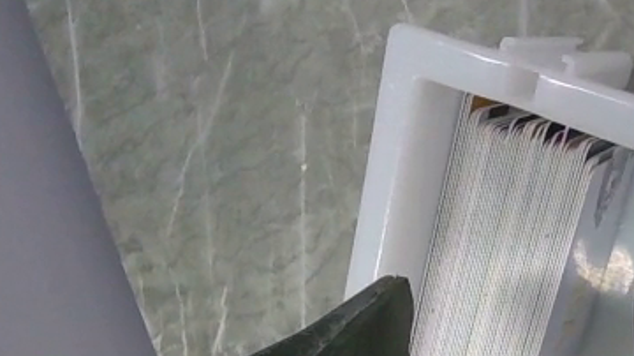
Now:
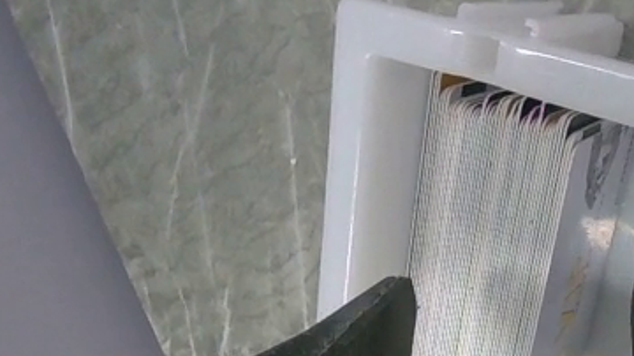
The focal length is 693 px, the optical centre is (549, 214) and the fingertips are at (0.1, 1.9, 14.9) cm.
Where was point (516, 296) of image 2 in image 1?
[527, 305]
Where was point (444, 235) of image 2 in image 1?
[463, 244]
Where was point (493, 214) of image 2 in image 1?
[512, 227]
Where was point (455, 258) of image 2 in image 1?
[472, 266]
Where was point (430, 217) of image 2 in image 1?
[451, 228]
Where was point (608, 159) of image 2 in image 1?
[615, 183]
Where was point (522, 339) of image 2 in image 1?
[529, 344]
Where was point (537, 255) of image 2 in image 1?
[550, 267]
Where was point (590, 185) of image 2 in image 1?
[599, 206]
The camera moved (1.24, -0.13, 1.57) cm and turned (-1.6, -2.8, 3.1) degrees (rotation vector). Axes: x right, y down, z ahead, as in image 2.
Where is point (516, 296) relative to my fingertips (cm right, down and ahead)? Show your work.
Same point in image 1: (527, 305)
Lens distortion: small
Without the rotation = (527, 305) rotated by (1.6, 2.8, -3.1) degrees = (565, 286)
Disparity in x = 565 - 516 = 49 px
Pixels from centre = 565 - 549 = 16 px
Depth = (focal length · move right - pixels from centre · move ahead) / disparity = (693 · 1.24 - 16 · 1.57) / 49 = (859.32 - 25.12) / 49 = 834.2 / 49 = 17.0 cm
Right of the camera = (x - centre x) · depth / focal length = (516 - 549) · 17.0 / 693 = -0.8 cm
Down from the camera = (y - centre y) · depth / focal length = (296 - 214) · 17.0 / 693 = 2.0 cm
From the fingertips = (right, down, depth) - fingertips = (-0.8, 2.0, 17.0) - (0.1, 1.9, 14.9) = (-0.9, 0.1, 2.1) cm
Between the fingers? maybe
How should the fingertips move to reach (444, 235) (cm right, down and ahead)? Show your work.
Same point in image 1: (463, 244)
Lens distortion: small
Without the rotation = (463, 244) rotated by (1.6, 2.8, -3.1) degrees = (498, 228)
Disparity in x = 498 - 444 = 54 px
Pixels from centre = 498 - 549 = -51 px
Depth = (focal length · move right - pixels from centre · move ahead) / disparity = (693 · 1.24 - (-51) · 1.57) / 54 = (859.32 - (-80.07)) / 54 = 939.39 / 54 = 17.4 cm
Right of the camera = (x - centre x) · depth / focal length = (444 - 549) · 17.4 / 693 = -2.6 cm
Down from the camera = (y - centre y) · depth / focal length = (235 - 214) · 17.4 / 693 = 0.5 cm
From the fingertips = (right, down, depth) - fingertips = (-2.6, 0.5, 17.4) - (0.1, 1.9, 14.9) = (-2.7, -1.4, 2.5) cm
Between the fingers? no
